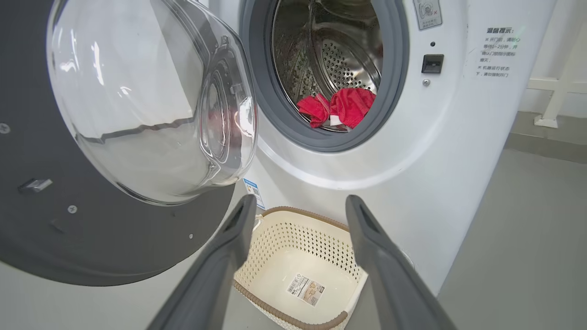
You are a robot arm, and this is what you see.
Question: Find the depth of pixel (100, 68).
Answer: 20.4 cm.

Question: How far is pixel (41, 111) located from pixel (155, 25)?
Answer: 14.2 cm.

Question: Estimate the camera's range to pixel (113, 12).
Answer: 20.5 cm.

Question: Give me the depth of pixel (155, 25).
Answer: 23.7 cm.

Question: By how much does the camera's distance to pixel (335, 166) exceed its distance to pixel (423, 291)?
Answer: 41.9 cm.

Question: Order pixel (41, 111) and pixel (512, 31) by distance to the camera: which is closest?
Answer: Pixel (41, 111).

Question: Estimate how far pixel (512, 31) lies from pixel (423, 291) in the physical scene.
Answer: 28.9 cm.

